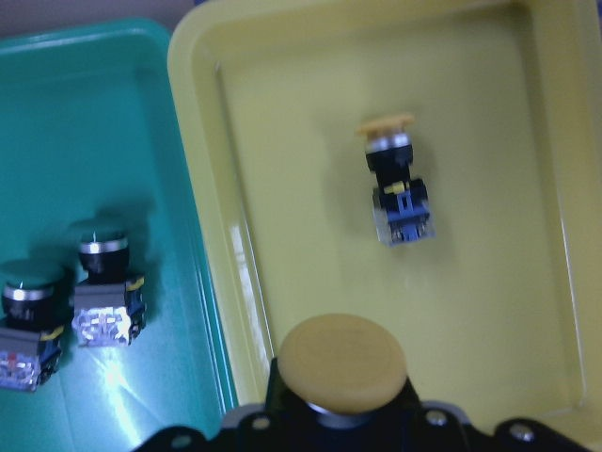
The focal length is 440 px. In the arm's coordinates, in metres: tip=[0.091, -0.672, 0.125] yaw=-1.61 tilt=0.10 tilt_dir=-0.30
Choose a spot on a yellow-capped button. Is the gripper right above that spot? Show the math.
Yellow-capped button: at (343, 363)
Spot straight below the gripper: (335, 383)
Offset right in the image ≈ -0.001 m
Offset up in the image ≈ 0.017 m
Image right, in the arm's axes = (cos(yaw), sin(yaw)) = (cos(-1.61), sin(-1.61)) = (-0.039, -0.999)
Image up, in the arm's axes = (-sin(yaw), cos(yaw)) = (0.999, -0.039)
Move = offset right * image right + offset up * image up = -0.001 * (-0.039, -0.999) + 0.017 * (0.999, -0.039) = (0.017, 0.000) m
New position = tip + move = (0.091, -0.672) + (0.017, 0.000) = (0.108, -0.672) m
Length of the move = sqrt(0.017^2 + 0.000^2) = 0.017 m
Lined up (within 0.02 m)? 0.017 < 0.02, so yes
